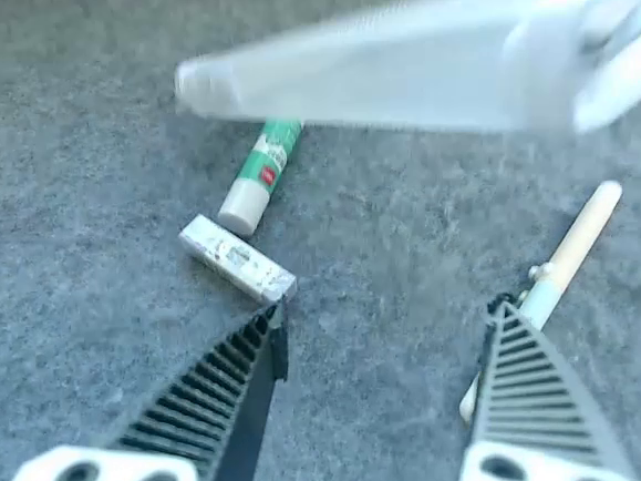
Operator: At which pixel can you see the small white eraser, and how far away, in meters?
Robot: x=237, y=258, 0.24 meters
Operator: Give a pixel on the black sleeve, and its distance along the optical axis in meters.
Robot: No black sleeve in view, so I can't say.
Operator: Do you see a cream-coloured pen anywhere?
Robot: Yep.
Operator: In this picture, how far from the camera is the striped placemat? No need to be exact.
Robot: I can't tell, because I don't see any striped placemat.
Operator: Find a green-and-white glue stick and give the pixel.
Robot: x=259, y=176
